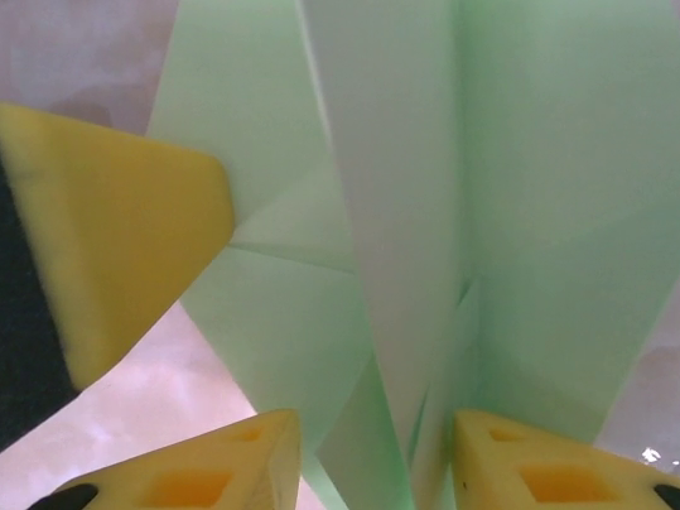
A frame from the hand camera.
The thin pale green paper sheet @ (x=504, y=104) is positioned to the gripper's right.
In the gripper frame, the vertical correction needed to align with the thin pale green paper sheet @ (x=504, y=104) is 0.055 m up.
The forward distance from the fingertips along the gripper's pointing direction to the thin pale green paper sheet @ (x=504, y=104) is 0.029 m.
